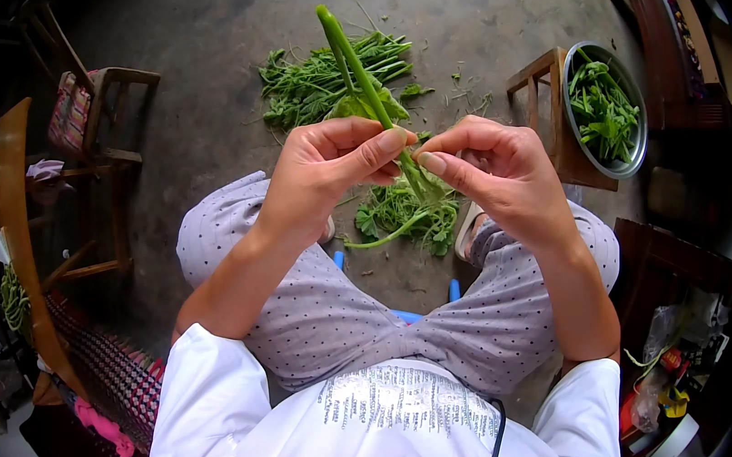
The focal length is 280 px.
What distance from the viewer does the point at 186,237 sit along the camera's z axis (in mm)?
287

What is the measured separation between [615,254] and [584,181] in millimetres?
254

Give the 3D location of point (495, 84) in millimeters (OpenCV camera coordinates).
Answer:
(372, -405, 654)

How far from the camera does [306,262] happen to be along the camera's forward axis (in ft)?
1.39

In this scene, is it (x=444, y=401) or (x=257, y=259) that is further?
(x=444, y=401)

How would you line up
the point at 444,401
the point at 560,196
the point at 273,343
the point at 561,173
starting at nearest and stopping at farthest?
the point at 560,196, the point at 444,401, the point at 273,343, the point at 561,173

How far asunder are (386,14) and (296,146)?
0.69 m

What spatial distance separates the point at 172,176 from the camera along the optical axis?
0.74 m

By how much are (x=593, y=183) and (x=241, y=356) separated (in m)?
0.66

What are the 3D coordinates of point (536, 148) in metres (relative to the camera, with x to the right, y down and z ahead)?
(0.109, -0.051, 0.149)

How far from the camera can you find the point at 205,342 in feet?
0.76

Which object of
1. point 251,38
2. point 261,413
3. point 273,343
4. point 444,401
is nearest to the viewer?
point 261,413

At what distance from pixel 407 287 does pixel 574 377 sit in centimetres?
59.4

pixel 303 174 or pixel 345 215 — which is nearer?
pixel 303 174

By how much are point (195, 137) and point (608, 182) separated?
1.09m

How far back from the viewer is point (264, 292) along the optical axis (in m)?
0.25

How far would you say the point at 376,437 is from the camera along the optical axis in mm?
205

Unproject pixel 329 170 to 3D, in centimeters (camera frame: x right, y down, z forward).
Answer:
(-2.3, -3.6, 17.3)

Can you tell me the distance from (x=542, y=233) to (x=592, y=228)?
19.6 centimetres

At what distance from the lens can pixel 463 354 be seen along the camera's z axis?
38.7cm

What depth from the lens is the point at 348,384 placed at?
261 millimetres

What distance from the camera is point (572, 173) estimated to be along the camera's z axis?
1.378ft

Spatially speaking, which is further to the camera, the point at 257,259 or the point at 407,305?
the point at 407,305
